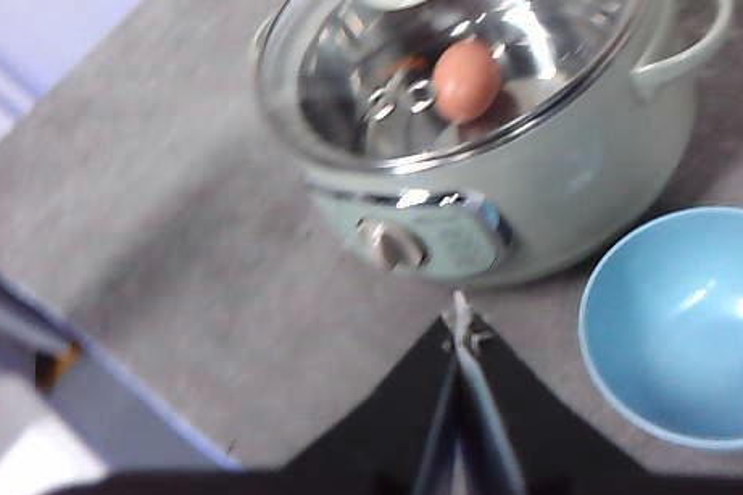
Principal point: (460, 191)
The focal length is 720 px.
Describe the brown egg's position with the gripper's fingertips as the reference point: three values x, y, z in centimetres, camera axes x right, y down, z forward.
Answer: (0.3, -9.5, 31.2)
